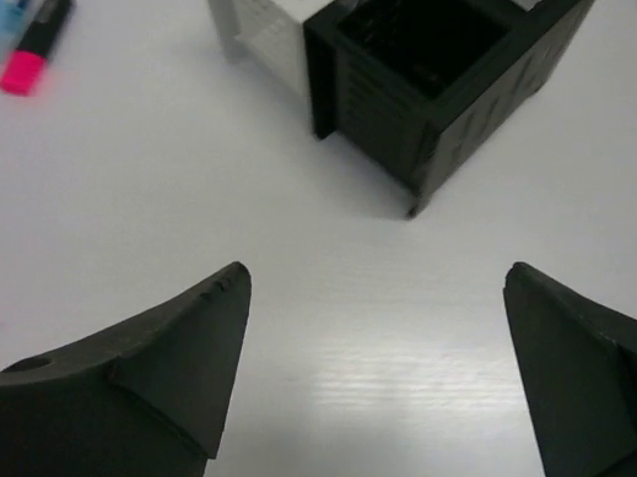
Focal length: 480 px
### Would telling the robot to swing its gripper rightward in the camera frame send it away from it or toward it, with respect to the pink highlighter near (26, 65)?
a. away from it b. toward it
a

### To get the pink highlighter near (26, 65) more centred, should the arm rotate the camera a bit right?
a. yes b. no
b

